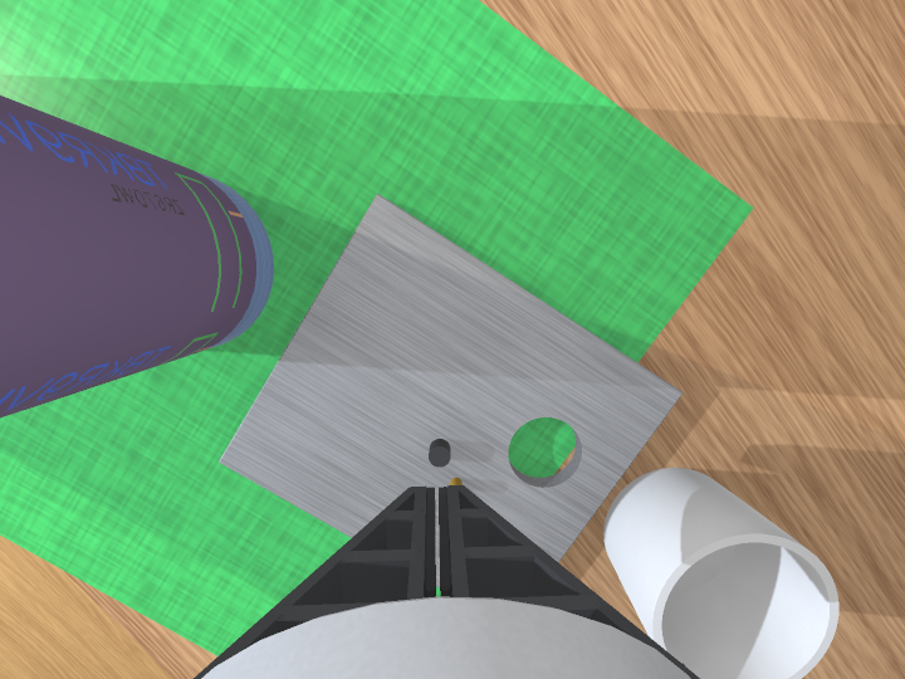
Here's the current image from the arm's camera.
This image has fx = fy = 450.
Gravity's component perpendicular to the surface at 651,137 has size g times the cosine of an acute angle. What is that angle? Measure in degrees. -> 2
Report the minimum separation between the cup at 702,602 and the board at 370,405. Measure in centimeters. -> 0.7
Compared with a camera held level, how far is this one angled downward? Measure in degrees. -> 81
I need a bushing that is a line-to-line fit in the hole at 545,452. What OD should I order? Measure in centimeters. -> 2.7
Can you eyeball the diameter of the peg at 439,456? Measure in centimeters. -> 0.8
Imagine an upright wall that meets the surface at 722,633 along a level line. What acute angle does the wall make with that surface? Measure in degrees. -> 1
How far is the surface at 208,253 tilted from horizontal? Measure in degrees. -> 90
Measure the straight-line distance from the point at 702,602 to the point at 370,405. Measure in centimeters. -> 14.4
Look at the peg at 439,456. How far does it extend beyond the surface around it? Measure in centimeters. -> 0.7
